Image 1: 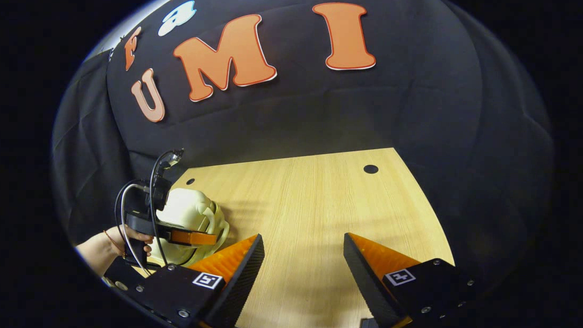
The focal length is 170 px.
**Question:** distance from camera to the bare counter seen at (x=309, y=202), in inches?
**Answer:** 20.5

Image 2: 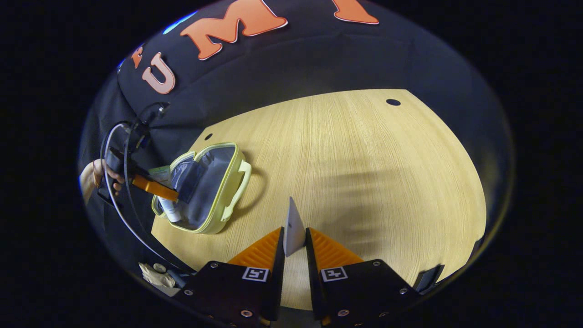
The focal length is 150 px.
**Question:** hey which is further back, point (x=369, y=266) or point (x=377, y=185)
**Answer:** point (x=377, y=185)

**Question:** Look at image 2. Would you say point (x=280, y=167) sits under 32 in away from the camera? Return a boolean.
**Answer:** True

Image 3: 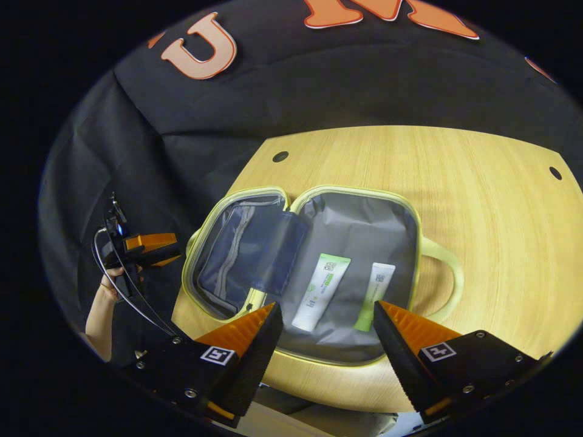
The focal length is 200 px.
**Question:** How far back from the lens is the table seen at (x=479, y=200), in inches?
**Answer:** 10.1

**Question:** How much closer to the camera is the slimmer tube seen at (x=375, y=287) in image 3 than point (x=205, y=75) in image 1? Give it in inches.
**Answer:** 8.8

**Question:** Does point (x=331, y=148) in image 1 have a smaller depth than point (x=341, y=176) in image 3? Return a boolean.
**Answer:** False

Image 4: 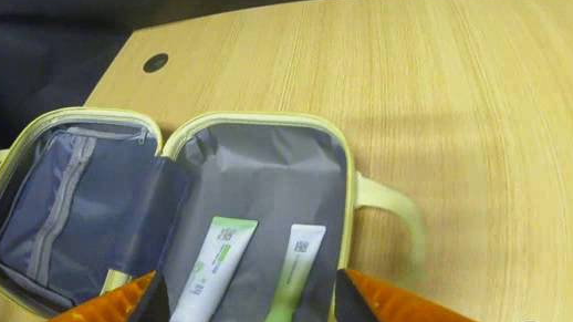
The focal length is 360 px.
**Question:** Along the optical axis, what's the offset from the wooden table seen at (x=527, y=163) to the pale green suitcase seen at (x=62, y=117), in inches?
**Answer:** 3.9

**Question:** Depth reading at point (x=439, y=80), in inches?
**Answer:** 17.3

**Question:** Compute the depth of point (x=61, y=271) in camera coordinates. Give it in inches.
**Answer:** 13.7

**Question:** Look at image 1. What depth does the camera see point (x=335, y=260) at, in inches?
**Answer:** 13.3

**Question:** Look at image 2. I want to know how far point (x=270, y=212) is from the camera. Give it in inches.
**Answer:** 11.8

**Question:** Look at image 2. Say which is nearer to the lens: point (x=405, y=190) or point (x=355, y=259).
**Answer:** point (x=355, y=259)

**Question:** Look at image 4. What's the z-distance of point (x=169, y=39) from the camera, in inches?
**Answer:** 26.0

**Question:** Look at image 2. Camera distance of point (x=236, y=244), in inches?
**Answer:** 10.7

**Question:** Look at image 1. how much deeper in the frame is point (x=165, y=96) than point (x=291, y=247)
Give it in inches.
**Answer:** 5.1

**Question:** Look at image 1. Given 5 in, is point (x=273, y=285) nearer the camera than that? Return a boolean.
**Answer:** False

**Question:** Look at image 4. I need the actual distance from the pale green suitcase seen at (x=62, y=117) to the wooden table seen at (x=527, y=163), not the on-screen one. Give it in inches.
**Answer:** 24.5

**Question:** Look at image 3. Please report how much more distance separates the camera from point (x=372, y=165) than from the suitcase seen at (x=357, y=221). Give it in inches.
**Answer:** 3.4

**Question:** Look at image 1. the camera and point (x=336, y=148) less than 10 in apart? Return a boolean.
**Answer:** False

